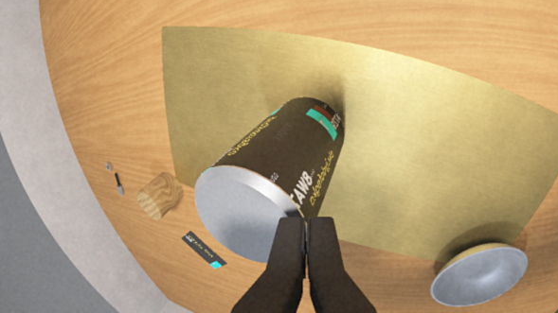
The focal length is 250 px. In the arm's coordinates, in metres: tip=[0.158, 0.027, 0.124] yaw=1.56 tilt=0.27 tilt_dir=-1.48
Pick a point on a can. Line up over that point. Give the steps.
Can: pixel (271, 177)
Going straight down, the gripper lands at: (348, 123)
Offset right in the image ≈ -0.019 m
Offset up in the image ≈ 0.018 m, after correcting for the viewing angle (in raw pixels, the point is below the landing spot)
Image right, in the arm's axes = (cos(yaw), sin(yaw)) = (cos(1.56), sin(1.56)) = (0.011, 1.000)
Image up, in the arm's axes = (-sin(yaw), cos(yaw)) = (-1.000, 0.011)
Move = offset right * image right + offset up * image up = -0.019 * (0.011, 1.000) + 0.018 * (-1.000, 0.011) = (-0.018, -0.019) m
Goal = tip + move = (0.158, 0.027) + (-0.018, -0.019) = (0.140, 0.008) m
Length of the move = sqrt((-0.018)^2 + (-0.019)^2) = 0.026 m
Lined up before the move (within 0.02 m)? 0.026 >= 0.02, so no
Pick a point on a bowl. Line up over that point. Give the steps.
Bowl: pixel (478, 274)
Going straight down, the gripper lands at: (348, 123)
Offset right in the image ≈ 0.192 m
Offset up in the image ≈ -0.188 m
Image right, in the arm's axes = (cos(yaw), sin(yaw)) = (cos(1.56), sin(1.56)) = (0.011, 1.000)
Image up, in the arm's axes = (-sin(yaw), cos(yaw)) = (-1.000, 0.011)
Move = offset right * image right + offset up * image up = 0.192 * (0.011, 1.000) + (-0.188) * (-1.000, 0.011) = (0.190, 0.190) m
Goal = tip + move = (0.158, 0.027) + (0.190, 0.190) = (0.348, 0.217) m
Length of the move = sqrt(0.190^2 + 0.190^2) = 0.269 m
Lined up before the move (within 0.02 m)? 0.269 >= 0.02, so no
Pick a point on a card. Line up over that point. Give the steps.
Card: pixel (203, 250)
Going straight down, the gripper lands at: (348, 123)
Offset right in the image ≈ -0.234 m
Offset up in the image ≈ -0.254 m
Image right, in the arm's axes = (cos(yaw), sin(yaw)) = (cos(1.56), sin(1.56)) = (0.011, 1.000)
Image up, in the arm's axes = (-sin(yaw), cos(yaw)) = (-1.000, 0.011)
Move = offset right * image right + offset up * image up = -0.234 * (0.011, 1.000) + (-0.254) * (-1.000, 0.011) = (0.251, -0.237) m
Goal = tip + move = (0.158, 0.027) + (0.251, -0.237) = (0.409, -0.210) m
Length of the move = sqrt(0.251^2 + (-0.237)^2) = 0.345 m
Lined up before the move (within 0.02 m)? 0.345 >= 0.02, so no
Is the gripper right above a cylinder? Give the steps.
Cylinder: pixel (160, 195)
Going straight down, the gripper lands at: (348, 123)
Offset right in the image ≈ -0.229 m
Offset up in the image ≈ -0.101 m
Image right, in the arm's axes = (cos(yaw), sin(yaw)) = (cos(1.56), sin(1.56)) = (0.011, 1.000)
Image up, in the arm's axes = (-sin(yaw), cos(yaw)) = (-1.000, 0.011)
Move = offset right * image right + offset up * image up = -0.229 * (0.011, 1.000) + (-0.101) * (-1.000, 0.011) = (0.098, -0.230) m
Goal = tip + move = (0.158, 0.027) + (0.098, -0.230) = (0.256, -0.203) m
Length of the move = sqrt(0.098^2 + (-0.230)^2) = 0.250 m
Lined up (within 0.02 m)? 0.250 >= 0.02, so no
